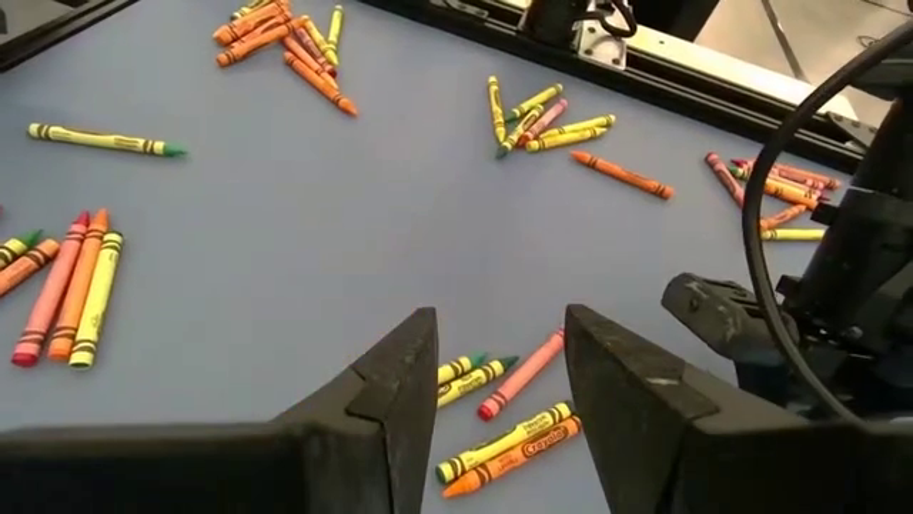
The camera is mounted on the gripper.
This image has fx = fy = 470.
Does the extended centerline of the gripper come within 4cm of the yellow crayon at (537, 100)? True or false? False
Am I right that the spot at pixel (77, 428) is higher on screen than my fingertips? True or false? False.
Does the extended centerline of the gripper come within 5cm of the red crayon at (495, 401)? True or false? False
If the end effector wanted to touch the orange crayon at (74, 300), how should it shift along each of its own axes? Go 20cm to the left, 5cm down and 11cm forward.
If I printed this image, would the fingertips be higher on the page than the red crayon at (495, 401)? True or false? True.
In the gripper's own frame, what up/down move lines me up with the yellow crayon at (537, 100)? It's 4cm up in the gripper's frame.
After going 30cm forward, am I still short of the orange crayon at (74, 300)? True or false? False
